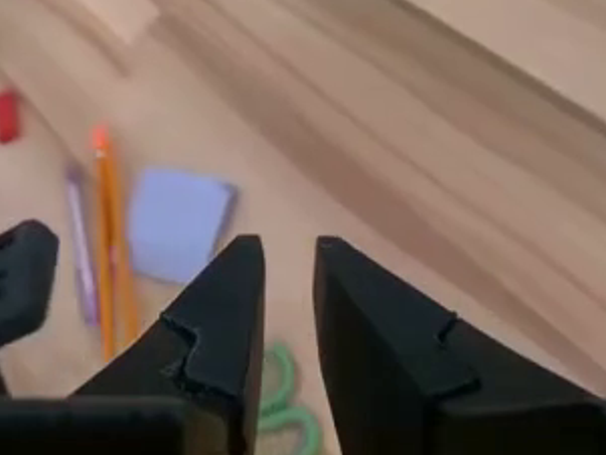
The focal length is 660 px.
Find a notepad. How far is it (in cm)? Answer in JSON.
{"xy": [182, 202], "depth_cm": 45.9}
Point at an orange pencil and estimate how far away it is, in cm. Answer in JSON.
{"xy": [101, 133], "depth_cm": 51.3}
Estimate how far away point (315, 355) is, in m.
0.390
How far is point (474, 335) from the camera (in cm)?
7.1
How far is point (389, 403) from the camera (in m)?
0.072
